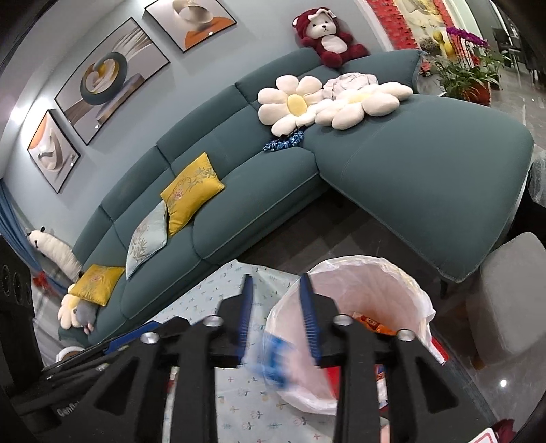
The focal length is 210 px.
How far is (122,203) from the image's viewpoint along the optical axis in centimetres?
135.2

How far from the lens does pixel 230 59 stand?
120.9cm

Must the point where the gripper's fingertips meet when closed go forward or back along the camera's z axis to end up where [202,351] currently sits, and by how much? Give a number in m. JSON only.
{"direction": "back", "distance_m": 0.068}

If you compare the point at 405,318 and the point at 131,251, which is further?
the point at 131,251

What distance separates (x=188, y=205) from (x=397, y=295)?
105.5 cm

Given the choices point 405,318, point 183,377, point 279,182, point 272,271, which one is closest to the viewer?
point 183,377

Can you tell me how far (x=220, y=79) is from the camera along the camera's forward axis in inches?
49.83

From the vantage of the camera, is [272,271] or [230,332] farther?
[272,271]

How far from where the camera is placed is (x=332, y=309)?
90 mm

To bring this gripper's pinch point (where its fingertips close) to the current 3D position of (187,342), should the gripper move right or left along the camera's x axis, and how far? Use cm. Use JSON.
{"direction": "left", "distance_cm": 3.3}

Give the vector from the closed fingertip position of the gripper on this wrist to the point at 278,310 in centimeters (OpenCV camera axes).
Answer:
(0.6, 10.3, 21.8)

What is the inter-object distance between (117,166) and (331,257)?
1694 millimetres

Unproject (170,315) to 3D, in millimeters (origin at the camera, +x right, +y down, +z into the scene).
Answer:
(-318, 265, 556)

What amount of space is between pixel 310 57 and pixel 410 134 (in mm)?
1225

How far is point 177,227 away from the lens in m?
1.103

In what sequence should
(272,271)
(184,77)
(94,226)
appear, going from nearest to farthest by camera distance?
1. (272,271)
2. (184,77)
3. (94,226)

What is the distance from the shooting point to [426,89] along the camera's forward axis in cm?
95.5

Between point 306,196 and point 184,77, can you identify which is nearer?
point 306,196

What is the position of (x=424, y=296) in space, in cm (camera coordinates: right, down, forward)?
(20.7, 9.3, 22.8)

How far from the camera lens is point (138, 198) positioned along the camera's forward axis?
1.365 m

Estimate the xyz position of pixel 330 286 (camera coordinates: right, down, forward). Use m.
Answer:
(0.107, 0.108, 0.381)

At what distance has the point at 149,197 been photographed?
1351mm

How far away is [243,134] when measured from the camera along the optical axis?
50.92 inches

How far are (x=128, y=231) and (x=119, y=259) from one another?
0.273 metres

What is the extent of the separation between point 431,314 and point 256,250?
1129mm

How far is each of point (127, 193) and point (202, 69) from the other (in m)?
1.112

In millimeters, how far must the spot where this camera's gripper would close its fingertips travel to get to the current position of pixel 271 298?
356
